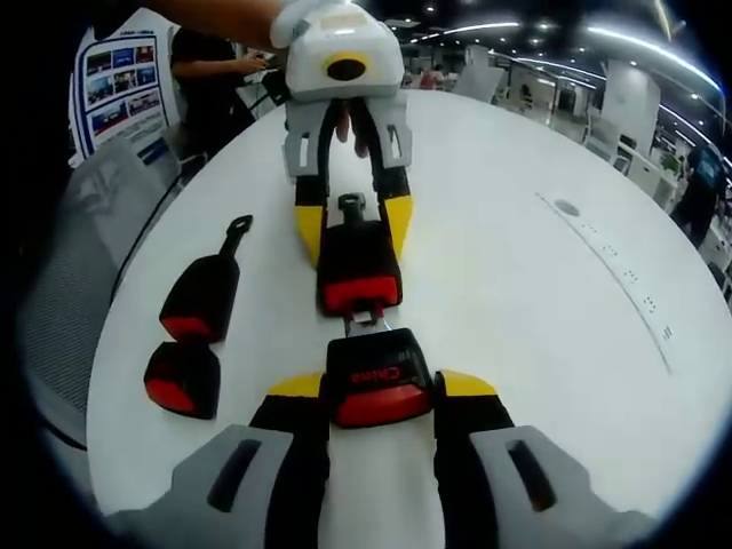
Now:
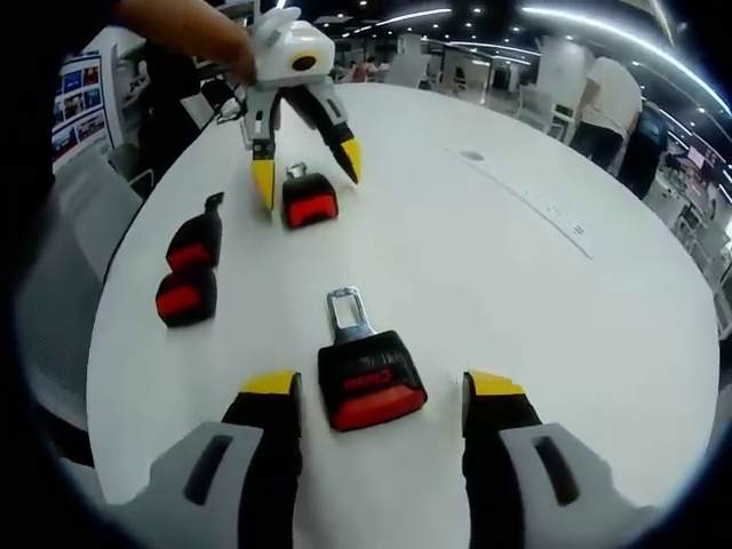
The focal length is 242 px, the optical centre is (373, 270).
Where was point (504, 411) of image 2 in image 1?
on the gripper
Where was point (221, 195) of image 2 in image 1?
[249, 218]
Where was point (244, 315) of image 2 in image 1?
hidden
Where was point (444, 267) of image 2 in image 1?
[527, 418]
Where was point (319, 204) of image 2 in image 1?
[371, 289]
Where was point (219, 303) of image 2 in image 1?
[219, 406]
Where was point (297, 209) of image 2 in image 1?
[336, 293]
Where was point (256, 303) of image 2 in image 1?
hidden
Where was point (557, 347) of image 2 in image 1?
out of view
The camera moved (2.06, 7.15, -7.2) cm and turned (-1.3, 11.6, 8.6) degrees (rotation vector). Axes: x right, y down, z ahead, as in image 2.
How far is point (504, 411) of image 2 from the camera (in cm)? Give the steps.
Match in image 1: it moves with the camera, so can't triangulate
Estimated depth ~ 6.7 cm
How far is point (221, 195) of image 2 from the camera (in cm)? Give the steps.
Match in image 1: (249, 218)
Lens distortion: too large to triangulate
Estimated depth ~ 27.7 cm
